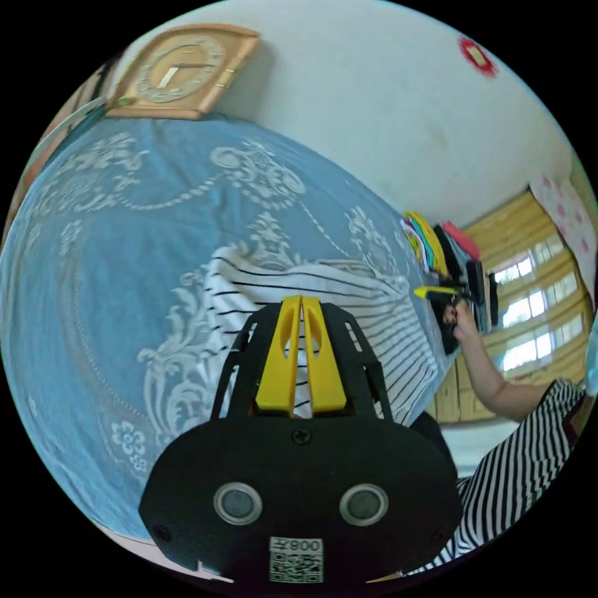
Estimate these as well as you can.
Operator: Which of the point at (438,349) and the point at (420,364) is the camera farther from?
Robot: the point at (438,349)
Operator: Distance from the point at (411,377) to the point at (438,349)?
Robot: about 0.439 m
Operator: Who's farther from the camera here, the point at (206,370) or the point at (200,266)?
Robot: the point at (200,266)
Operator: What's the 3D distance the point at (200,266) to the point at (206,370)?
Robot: about 0.154 m
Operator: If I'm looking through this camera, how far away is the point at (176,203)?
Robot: about 0.240 m
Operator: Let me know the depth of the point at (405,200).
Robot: about 1.049 m
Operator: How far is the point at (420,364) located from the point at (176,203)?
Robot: about 0.791 m
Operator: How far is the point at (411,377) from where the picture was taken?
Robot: about 0.442 m
